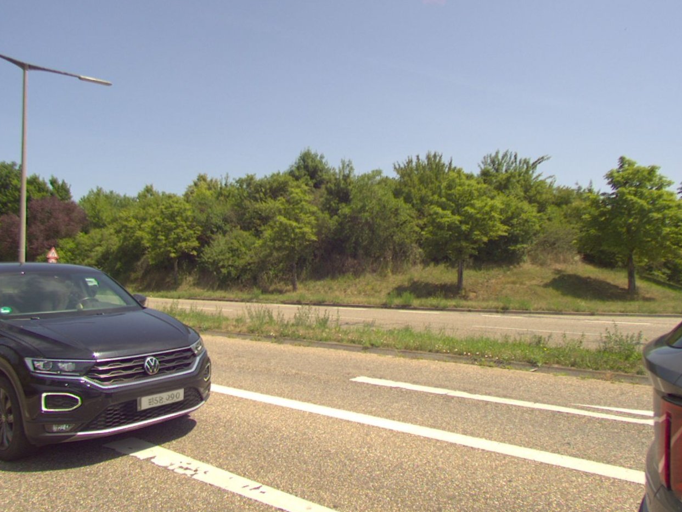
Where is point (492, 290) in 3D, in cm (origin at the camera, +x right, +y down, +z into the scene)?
(792, 179, 2941)

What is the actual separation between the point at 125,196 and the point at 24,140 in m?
42.1

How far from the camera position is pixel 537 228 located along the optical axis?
32.8 meters

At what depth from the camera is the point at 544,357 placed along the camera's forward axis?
806 centimetres

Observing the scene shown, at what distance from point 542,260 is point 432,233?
383 inches

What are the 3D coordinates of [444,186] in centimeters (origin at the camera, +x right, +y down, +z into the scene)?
(543, -356, 2946)

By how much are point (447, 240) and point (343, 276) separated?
728cm

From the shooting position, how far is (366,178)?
32.8m

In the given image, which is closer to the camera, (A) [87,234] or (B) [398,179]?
(B) [398,179]

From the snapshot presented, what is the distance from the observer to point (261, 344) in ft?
34.6

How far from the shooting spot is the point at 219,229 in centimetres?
3873

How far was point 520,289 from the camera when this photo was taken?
29487mm

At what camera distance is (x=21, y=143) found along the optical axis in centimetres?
1920

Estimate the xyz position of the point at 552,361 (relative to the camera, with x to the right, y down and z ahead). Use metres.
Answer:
(2.96, 1.45, 7.97)

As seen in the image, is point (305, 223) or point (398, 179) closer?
point (305, 223)

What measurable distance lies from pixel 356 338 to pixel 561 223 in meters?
30.6

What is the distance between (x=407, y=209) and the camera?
105ft

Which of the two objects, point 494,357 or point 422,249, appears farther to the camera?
point 422,249

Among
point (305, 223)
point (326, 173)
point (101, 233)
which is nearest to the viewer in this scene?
point (305, 223)

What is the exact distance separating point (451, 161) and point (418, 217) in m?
4.09

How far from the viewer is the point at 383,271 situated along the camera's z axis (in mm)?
32059

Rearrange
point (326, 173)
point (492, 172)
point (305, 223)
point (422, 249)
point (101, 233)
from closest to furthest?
point (305, 223)
point (422, 249)
point (492, 172)
point (326, 173)
point (101, 233)

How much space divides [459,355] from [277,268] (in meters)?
26.2
